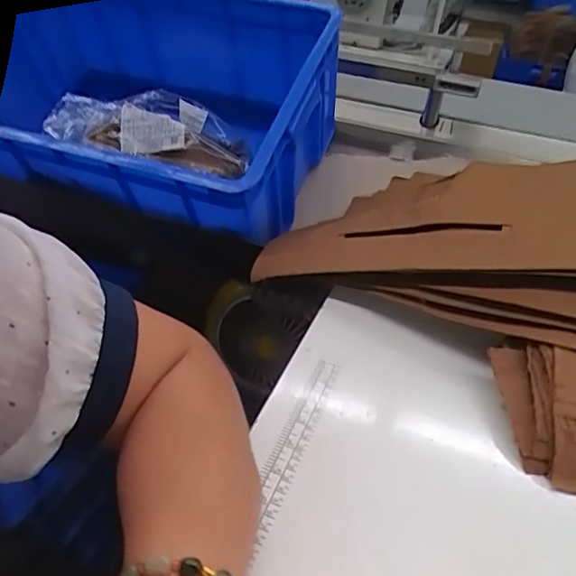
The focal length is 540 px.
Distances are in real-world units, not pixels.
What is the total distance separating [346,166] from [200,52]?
0.942ft

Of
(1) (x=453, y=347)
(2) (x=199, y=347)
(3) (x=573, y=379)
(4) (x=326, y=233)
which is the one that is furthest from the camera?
(4) (x=326, y=233)

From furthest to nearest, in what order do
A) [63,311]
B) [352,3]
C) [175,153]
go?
[352,3] → [175,153] → [63,311]

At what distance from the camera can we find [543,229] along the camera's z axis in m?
0.507

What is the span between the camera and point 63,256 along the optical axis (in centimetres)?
31.2

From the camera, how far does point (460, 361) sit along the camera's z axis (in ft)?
1.611

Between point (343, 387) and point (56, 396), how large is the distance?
0.296m

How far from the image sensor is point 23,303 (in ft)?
0.896

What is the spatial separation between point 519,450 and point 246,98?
643 millimetres

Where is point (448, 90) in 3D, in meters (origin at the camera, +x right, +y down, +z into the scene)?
(0.239, -0.294, 0.803)

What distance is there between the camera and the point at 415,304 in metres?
0.513

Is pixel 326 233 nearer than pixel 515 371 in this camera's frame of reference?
No

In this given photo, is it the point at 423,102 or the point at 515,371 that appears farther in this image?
the point at 423,102

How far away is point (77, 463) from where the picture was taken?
73.3 cm

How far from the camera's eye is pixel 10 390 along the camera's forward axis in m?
0.274

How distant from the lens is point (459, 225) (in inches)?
20.95

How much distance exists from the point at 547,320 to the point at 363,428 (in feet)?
0.635

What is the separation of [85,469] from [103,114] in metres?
0.504

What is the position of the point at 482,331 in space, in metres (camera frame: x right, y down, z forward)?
(0.174, 0.039, 0.482)

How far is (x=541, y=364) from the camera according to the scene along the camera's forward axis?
1.446 ft

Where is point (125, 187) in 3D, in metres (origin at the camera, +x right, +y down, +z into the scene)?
(-0.198, -0.123, 0.659)

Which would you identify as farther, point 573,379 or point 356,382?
point 356,382

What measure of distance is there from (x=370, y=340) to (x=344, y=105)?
55.3cm
